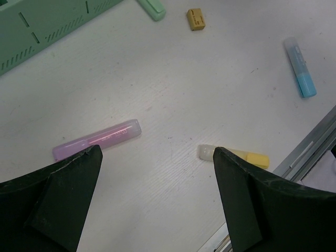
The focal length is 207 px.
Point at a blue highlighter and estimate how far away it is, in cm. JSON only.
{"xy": [300, 68], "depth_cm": 37.7}
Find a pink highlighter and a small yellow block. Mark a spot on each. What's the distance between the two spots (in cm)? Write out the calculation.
Pink highlighter: at (97, 139), depth ≈ 27.3 cm
Small yellow block: at (195, 19), depth ≈ 33.9 cm
Offset in the image plane ≈ 24.0 cm
Depth offset = 33.9 - 27.3 = 6.6 cm
Straight-line distance = √(offset in the image plane² + depth offset²) = √(24.0² + 6.6²) = 24.9 cm
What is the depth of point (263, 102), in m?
0.363
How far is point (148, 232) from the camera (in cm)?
28.6
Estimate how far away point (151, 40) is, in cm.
32.7
